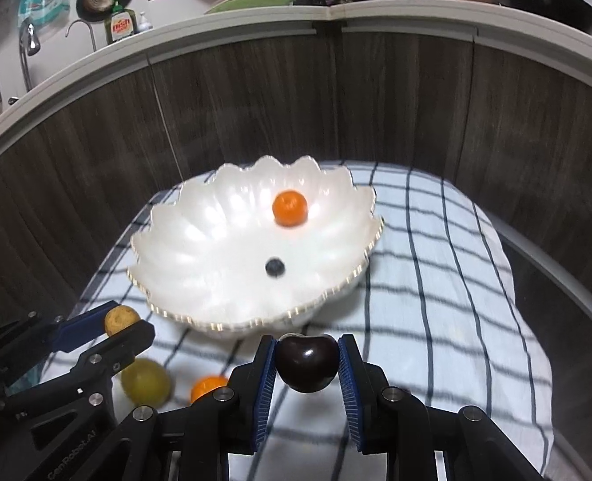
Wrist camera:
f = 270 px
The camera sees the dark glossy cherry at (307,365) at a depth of 4.0 in.
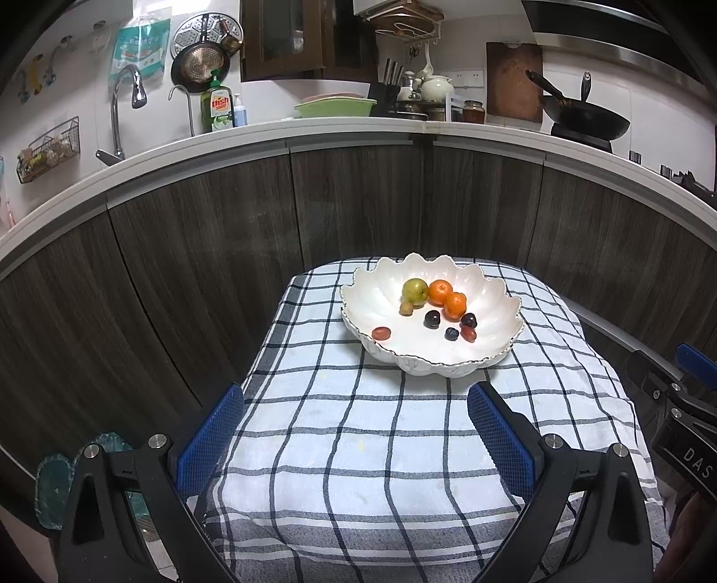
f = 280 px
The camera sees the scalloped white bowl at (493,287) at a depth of 17.4 in.
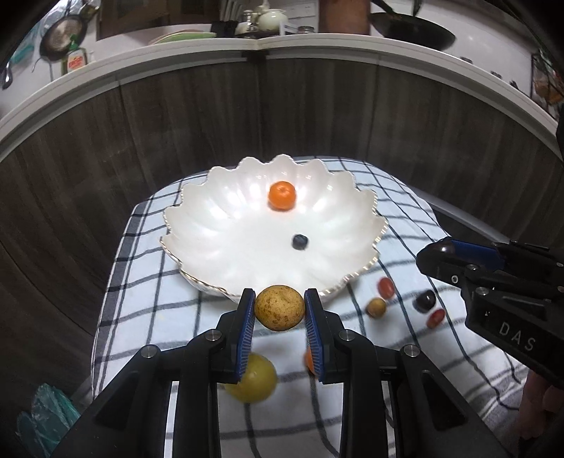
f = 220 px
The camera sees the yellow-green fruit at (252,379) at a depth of 5.7 in.
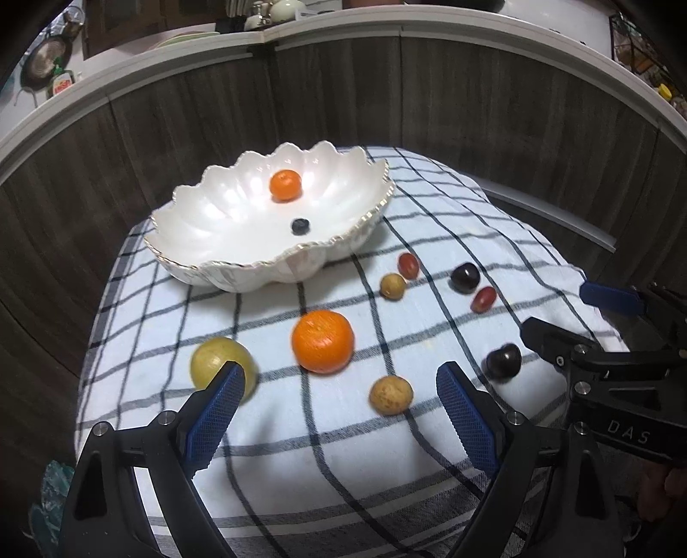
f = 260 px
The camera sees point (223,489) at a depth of 5.0 in.
